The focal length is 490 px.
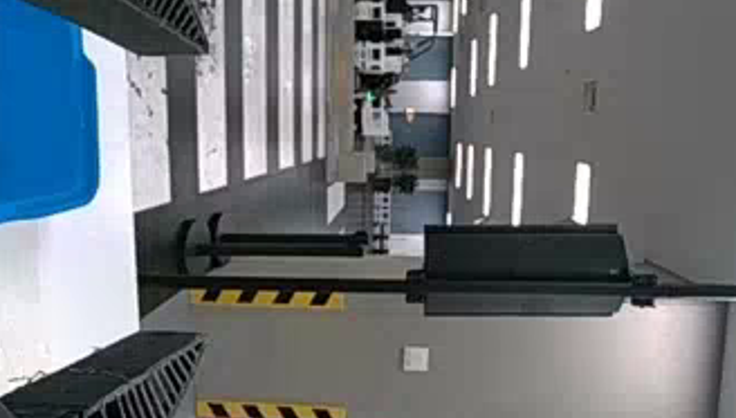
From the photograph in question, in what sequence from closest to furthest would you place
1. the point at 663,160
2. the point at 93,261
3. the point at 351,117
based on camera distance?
1. the point at 93,261
2. the point at 663,160
3. the point at 351,117

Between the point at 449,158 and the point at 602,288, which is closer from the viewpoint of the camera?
the point at 602,288

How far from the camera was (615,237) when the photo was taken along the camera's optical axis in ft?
5.592

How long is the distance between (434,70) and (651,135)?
27.411 feet

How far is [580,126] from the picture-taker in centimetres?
438.1

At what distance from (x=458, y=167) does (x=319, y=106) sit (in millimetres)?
4874

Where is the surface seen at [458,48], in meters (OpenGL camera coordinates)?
(1.944, 3.437, -10.198)

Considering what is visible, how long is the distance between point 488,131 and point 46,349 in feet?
27.618

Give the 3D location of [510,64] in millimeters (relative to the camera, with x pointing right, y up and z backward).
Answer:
(2130, 2169, -7110)

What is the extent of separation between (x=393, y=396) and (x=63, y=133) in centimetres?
239.1

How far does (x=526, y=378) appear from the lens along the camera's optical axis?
246.4cm

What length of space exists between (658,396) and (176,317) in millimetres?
2427

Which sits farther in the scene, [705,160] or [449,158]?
[449,158]

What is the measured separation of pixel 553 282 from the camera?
164.9 cm

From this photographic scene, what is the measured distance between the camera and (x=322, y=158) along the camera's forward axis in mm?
6349

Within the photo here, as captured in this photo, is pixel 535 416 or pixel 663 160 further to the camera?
pixel 663 160

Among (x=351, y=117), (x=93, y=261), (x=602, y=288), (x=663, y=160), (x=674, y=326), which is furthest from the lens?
(x=351, y=117)

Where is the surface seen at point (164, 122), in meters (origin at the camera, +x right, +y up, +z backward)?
(-0.917, 0.394, -2.212)

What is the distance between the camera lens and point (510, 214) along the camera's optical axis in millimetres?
6699

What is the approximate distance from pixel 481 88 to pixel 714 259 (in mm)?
7075

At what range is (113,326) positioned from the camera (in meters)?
0.573

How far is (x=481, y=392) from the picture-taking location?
2489 mm

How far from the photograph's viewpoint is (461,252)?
1.711 m
